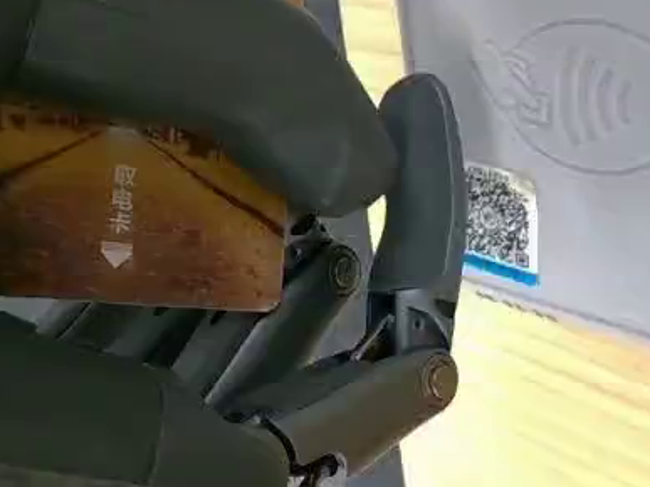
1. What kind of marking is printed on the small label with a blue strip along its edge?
A black-and-white QR code.
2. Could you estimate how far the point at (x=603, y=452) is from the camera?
about 0.198m
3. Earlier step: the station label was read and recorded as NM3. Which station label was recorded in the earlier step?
NM3.
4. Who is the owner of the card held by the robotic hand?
The photo cannot show that.
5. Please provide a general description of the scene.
A dark robotic hand with jointed fingers occupies much of the view, with an orange-brown item bearing white printing among its fingers. To the right, a pale grey surface with a raised emblem and a printed label rests over a light wooden surface.
